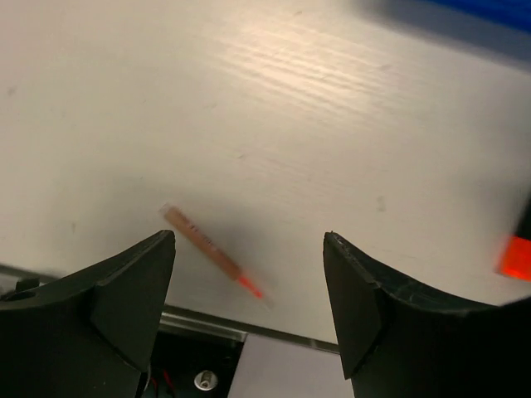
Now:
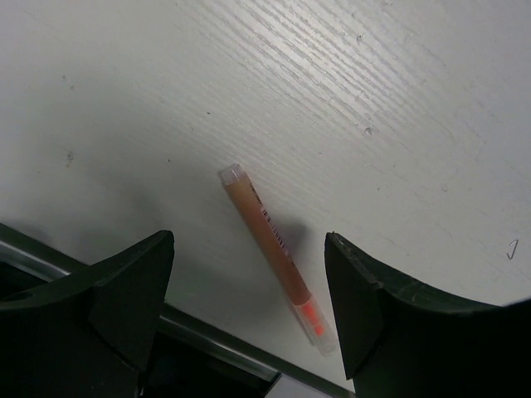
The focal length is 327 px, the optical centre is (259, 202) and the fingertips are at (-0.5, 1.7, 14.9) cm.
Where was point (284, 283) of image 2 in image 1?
[221, 267]
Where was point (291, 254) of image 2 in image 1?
[221, 248]
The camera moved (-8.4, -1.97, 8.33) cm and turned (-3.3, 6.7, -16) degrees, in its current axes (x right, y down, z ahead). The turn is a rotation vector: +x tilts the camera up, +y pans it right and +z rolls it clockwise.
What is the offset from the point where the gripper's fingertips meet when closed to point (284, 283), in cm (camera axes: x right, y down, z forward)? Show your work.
Match in image 1: (221, 267)
Lens distortion: small
Corrected for the turn = (221, 267) rotated by (3.3, -6.7, 16) degrees = (168, 231)
Shift in x = 168 − 284 = -116 px
Pixels from centre = 168 − 259 = -91 px
Depth = (focal length × move right − pixels from centre × move ahead) ÷ shift = (327 × (-8.4) − (-91) × 8.33) ÷ (-116) = (-2746.8 − (-758.03)) ÷ (-116) = -1988.77 ÷ (-116) = 17.1 cm
Right of the camera = (x − centre x) × depth ÷ focal length = (284 − 259) × 17.1 ÷ 327 = 1.3 cm
Down from the camera = (y − centre y) × depth ÷ focal length = (283 − 202) × 17.1 ÷ 327 = 4.2 cm
Offset = (right, down, depth) − fingertips = (1.3, 4.2, 17.1) − (-0.5, 1.7, 14.9) = (1.8, 2.5, 2.2) cm
Between the fingers? no
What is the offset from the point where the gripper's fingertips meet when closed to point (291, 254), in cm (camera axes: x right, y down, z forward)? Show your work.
Match in image 1: (221, 248)
Lens distortion: small
Corrected for the turn = (221, 248) rotated by (3.3, -6.7, 16) degrees = (173, 212)
Shift in x = 173 − 291 = -118 px
Pixels from centre = 173 − 259 = -86 px
Depth = (focal length × move right − pixels from centre × move ahead) ÷ shift = (327 × (-8.4) − (-86) × 8.33) ÷ (-118) = (-2746.8 − (-716.38)) ÷ (-118) = -2030.42 ÷ (-118) = 17.2 cm
Right of the camera = (x − centre x) × depth ÷ focal length = (291 − 259) × 17.2 ÷ 327 = 1.7 cm
Down from the camera = (y − centre y) × depth ÷ focal length = (254 − 202) × 17.2 ÷ 327 = 2.7 cm
Offset = (right, down, depth) − fingertips = (1.7, 2.7, 17.2) − (-0.5, 1.7, 14.9) = (2.2, 1.0, 2.3) cm
Between the fingers? no
